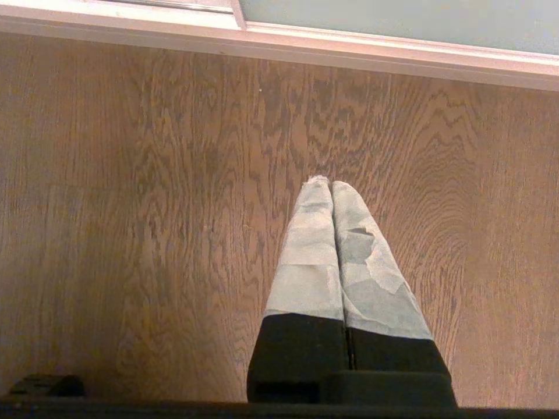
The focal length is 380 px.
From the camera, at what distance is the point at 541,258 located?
59.6 centimetres

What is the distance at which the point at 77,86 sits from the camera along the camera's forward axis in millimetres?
597

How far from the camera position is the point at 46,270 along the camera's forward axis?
606 mm

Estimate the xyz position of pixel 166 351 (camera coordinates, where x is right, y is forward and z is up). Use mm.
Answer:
(-180, 606, -230)

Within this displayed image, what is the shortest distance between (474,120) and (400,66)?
0.150 metres

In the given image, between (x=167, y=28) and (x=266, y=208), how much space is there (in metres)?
0.296

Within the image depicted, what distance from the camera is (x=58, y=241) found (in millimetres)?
605

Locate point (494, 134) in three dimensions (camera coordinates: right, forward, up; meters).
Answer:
(0.349, 0.586, 0.122)

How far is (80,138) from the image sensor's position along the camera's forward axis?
0.600 m

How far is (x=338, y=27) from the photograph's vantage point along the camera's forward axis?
1.581ft

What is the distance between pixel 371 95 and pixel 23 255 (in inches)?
23.99

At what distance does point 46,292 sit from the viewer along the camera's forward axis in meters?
0.607

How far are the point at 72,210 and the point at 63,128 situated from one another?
130 mm

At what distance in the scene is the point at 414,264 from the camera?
0.599m

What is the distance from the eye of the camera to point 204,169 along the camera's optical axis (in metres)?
0.598

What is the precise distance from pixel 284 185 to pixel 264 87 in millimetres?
160

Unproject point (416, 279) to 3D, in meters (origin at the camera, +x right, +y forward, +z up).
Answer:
(0.225, 0.599, -0.114)

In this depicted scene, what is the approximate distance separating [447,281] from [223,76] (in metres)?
0.489
